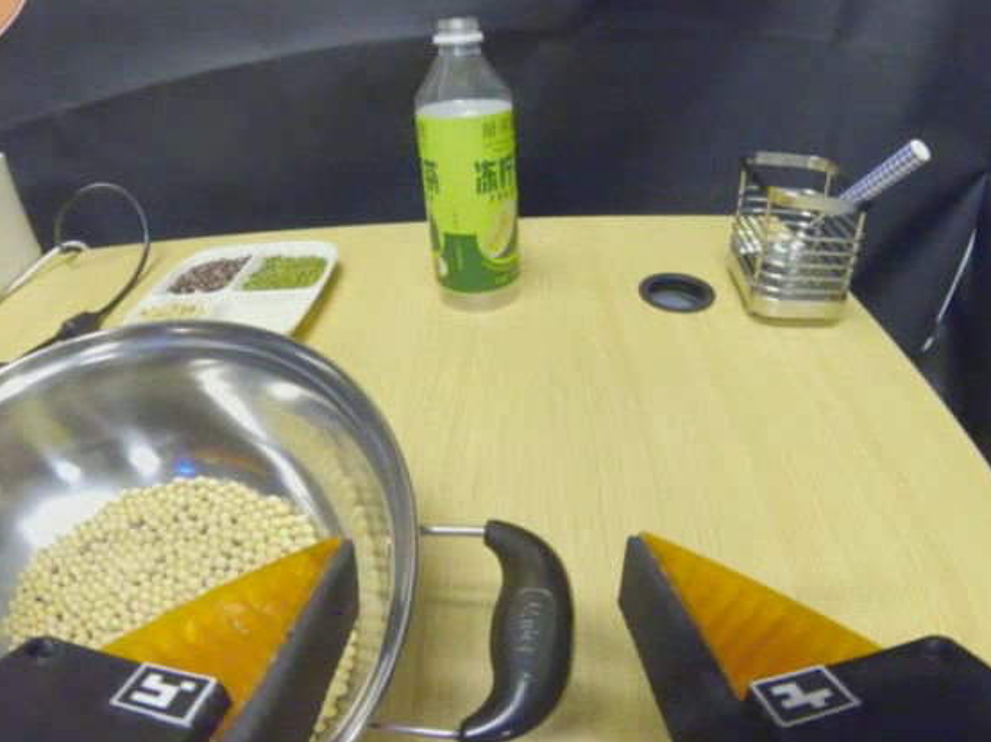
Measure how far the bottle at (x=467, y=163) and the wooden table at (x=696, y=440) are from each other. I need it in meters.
0.223 m.
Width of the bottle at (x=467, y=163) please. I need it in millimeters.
60 mm.
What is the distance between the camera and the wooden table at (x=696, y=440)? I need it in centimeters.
27.2 cm.
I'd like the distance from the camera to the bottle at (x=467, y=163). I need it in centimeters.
33.7 cm.
